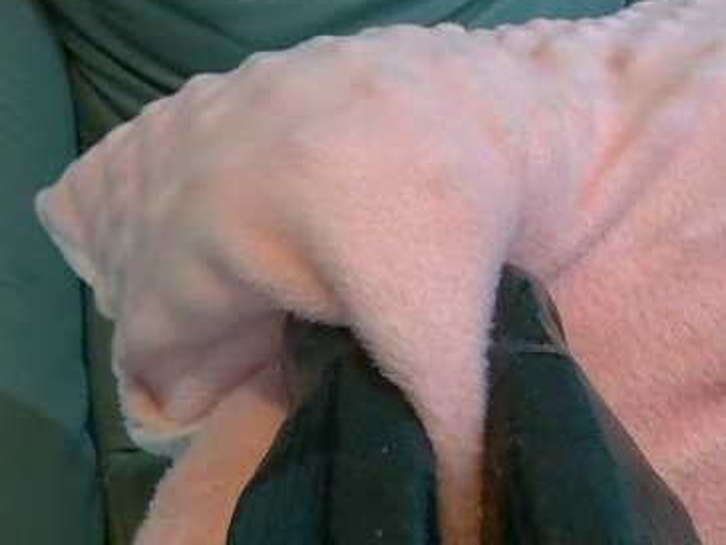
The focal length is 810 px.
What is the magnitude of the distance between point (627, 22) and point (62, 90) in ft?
1.783

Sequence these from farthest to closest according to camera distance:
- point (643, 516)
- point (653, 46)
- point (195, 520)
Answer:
point (653, 46)
point (195, 520)
point (643, 516)

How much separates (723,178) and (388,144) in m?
0.055

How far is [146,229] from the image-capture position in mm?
120

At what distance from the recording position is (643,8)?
169 millimetres

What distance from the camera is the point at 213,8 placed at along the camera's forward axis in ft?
1.968

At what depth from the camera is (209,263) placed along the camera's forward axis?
9.7 cm

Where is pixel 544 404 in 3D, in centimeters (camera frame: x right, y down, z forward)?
(1.5, 1.1, 6.8)

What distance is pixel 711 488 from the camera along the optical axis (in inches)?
3.39

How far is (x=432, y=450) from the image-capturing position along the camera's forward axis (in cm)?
6.9

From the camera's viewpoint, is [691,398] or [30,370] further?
[30,370]

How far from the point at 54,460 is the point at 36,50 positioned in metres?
0.337

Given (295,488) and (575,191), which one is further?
(575,191)

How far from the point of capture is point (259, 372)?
0.105 meters

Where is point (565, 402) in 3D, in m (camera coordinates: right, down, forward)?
(0.017, 0.011, 0.068)

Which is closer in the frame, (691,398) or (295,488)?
(295,488)

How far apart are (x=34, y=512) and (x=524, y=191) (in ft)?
1.084

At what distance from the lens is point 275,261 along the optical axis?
0.086 metres

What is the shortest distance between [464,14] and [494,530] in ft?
2.177

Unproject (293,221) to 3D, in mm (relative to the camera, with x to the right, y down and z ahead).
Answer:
(-7, -5, 85)

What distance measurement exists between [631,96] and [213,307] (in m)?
0.077

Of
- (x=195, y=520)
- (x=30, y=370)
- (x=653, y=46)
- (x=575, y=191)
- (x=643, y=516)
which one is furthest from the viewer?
(x=30, y=370)

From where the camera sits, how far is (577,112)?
124 millimetres
